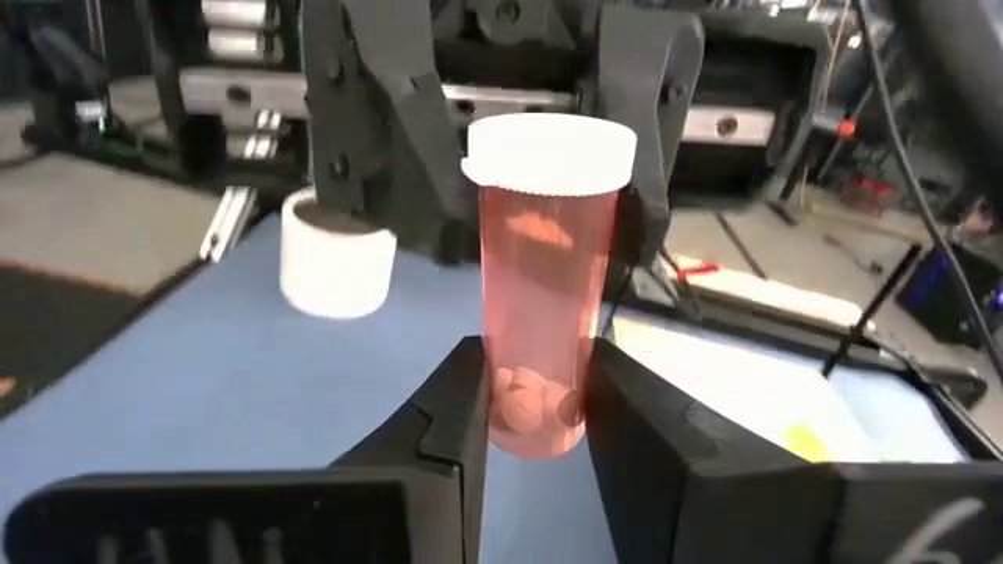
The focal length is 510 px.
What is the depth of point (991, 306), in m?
2.54
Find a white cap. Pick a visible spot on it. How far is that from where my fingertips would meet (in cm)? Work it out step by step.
Where the fingertips would meet: pixel (547, 365), depth ≈ 10.9 cm
White cap: pixel (541, 154), depth ≈ 7.1 cm
Ahead = object depth - fingertip depth = 7.1 - 10.9 = -3.8 cm
Right of the fingertips ≈ -0.4 cm
Down from the fingertips ≈ -3.6 cm
Total distance = √(ahead² + right² + down²) = √((-3.8)² + (-0.4)² + (-3.6)²) = 5.2 cm
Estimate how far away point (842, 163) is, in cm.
422.6
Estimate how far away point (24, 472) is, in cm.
25.9
